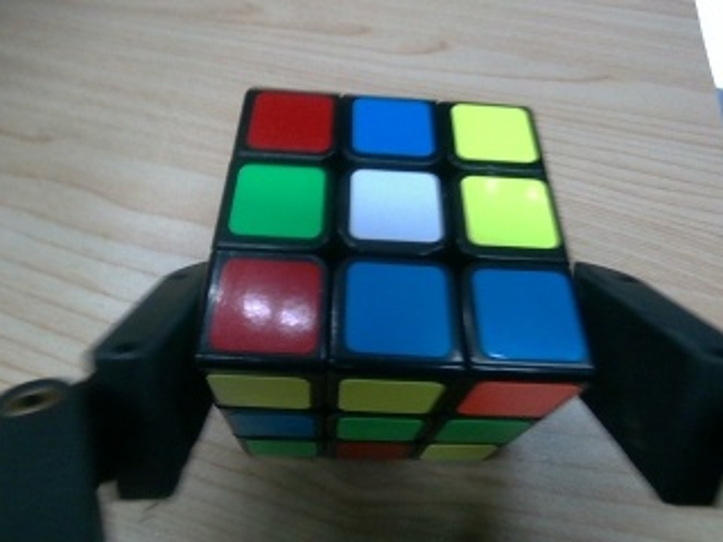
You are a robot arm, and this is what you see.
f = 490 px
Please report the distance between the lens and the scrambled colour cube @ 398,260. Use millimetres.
The scrambled colour cube @ 398,260 sits about 71 mm away.
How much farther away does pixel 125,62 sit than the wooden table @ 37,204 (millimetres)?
My estimate is 38 mm.
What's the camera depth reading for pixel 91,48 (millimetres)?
That's 185 mm.
